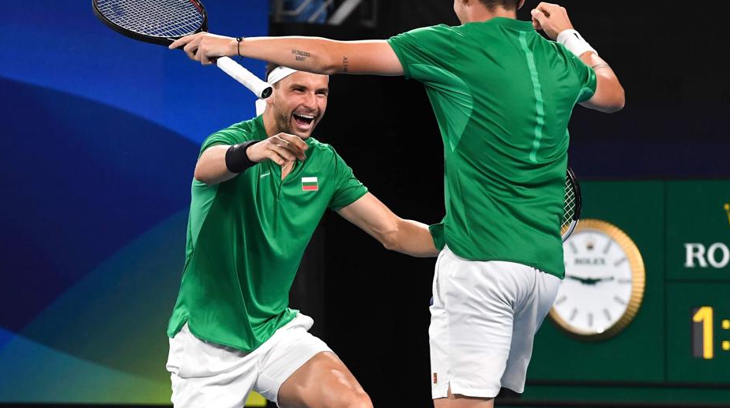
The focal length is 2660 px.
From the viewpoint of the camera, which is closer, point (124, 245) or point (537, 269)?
point (537, 269)

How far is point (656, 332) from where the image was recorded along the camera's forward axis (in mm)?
16783

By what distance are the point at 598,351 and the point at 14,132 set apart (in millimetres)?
4369

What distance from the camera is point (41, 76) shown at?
60.0 feet

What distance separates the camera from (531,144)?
698cm

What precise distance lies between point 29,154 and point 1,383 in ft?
5.26

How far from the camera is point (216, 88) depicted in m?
18.0

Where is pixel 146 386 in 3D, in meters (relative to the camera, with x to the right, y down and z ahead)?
(-1.49, 1.24, 18.14)

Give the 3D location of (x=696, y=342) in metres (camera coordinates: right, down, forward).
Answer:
(2.08, 0.87, 16.64)

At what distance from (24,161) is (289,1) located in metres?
3.06

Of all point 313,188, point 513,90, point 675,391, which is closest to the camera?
point 513,90

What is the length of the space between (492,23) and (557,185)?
21.7 inches

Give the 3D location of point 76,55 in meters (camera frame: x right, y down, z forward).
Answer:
(-1.98, -1.02, 18.27)

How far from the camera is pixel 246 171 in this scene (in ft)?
27.9

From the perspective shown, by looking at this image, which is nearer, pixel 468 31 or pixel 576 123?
pixel 468 31

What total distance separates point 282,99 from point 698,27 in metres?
9.74

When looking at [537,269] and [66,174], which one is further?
[66,174]

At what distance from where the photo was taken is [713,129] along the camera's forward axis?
18.1 m

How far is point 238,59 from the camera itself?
16476 mm

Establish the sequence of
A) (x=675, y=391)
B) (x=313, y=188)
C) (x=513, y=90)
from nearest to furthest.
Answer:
(x=513, y=90)
(x=313, y=188)
(x=675, y=391)

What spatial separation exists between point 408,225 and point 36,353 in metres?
10.1

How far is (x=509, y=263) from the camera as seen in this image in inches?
274

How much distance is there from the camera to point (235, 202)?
8.47m
